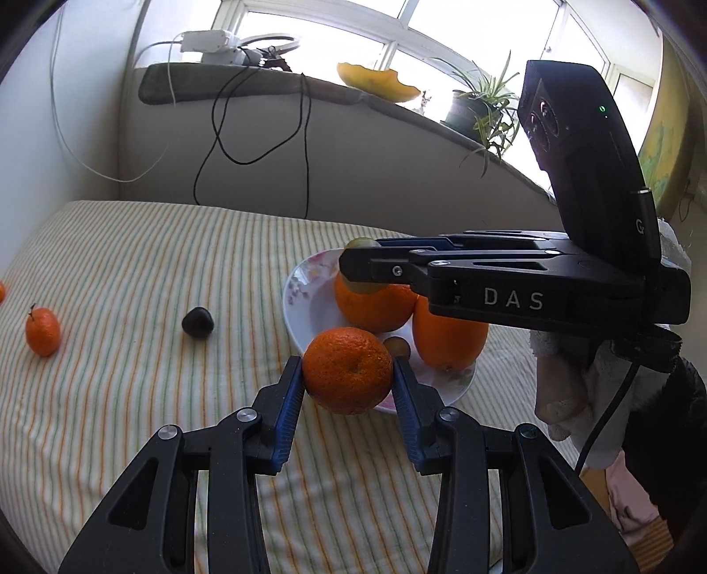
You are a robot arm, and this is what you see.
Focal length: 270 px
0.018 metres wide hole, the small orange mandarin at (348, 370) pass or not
no

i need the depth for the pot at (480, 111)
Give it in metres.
Roughly 0.432 metres.

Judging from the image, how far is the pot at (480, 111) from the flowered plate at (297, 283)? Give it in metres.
Approximately 0.541 metres.

